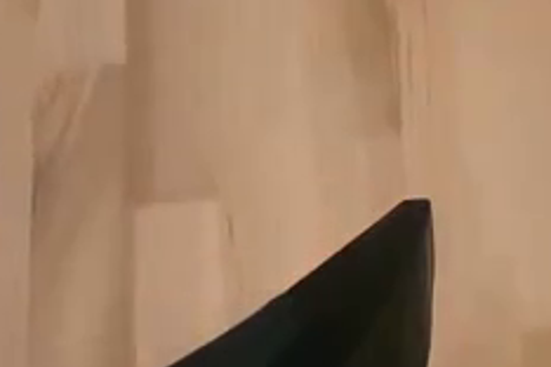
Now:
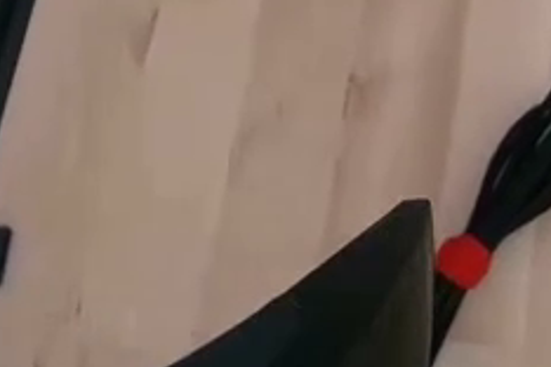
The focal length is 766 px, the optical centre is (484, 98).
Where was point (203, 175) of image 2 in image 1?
out of view
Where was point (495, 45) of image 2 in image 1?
[166, 319]
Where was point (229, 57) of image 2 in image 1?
out of view
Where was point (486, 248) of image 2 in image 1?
out of view
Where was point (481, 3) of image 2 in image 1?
[147, 278]
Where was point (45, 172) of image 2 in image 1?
out of view
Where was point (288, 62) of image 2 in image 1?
out of view
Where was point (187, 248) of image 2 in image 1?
out of view
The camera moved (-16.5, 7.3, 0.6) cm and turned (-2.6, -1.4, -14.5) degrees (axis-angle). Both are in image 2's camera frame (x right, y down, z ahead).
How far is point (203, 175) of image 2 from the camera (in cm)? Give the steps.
In image 1: out of view, so can't triangulate
Depth by eye ≈ 33.3 cm
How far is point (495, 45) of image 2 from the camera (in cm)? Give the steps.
In image 1: (166, 319)
Lens distortion: small
Without the rotation = (166, 319) rotated by (2.6, 1.4, 14.5) degrees = (151, 198)
Disparity in x = 151 - 495 = -344 px
Pixels from centre = 151 - 484 = -333 px
Depth = (focal length × move right - pixels from centre × move ahead) / disparity = (766 × (-16.5) - (-333) × 0.6) / (-344) = (-12639 - (-199.8)) / (-344) = -12439.2 / (-344) = 36.2 cm
